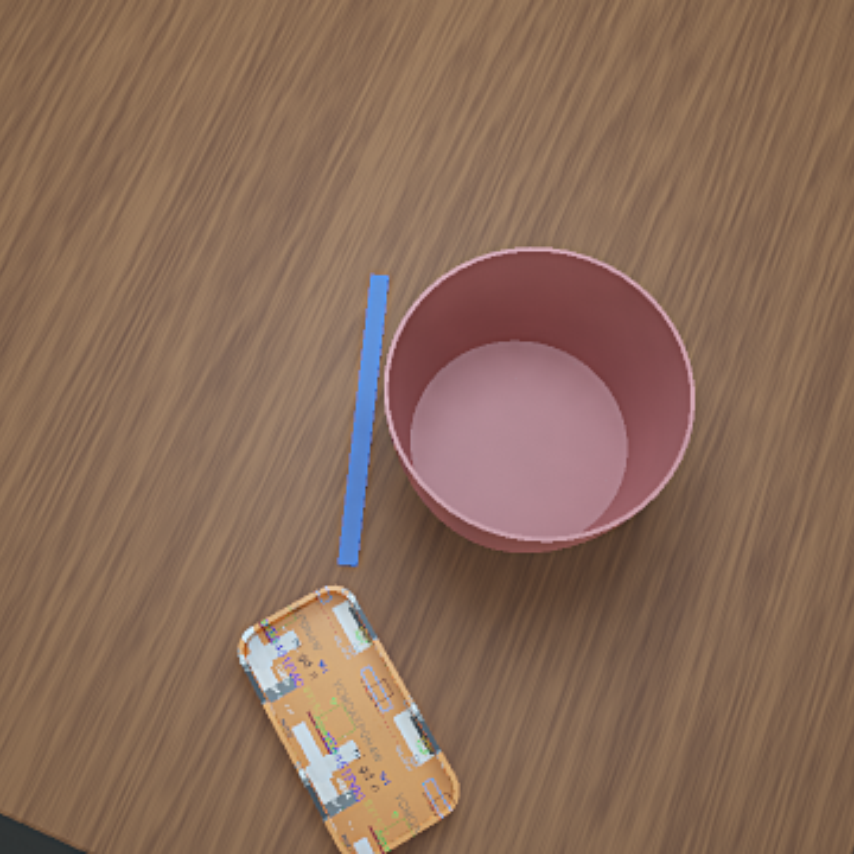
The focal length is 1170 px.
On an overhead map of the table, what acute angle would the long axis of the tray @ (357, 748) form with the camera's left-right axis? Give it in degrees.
60
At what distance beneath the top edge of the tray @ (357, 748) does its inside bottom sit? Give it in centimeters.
1.2
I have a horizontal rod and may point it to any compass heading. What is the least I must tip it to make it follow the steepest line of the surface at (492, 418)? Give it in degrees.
0
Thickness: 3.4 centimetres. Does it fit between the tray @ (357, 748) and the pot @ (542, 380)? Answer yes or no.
Yes.
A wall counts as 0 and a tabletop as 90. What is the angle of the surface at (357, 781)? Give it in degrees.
90
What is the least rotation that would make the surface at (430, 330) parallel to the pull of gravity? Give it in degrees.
8
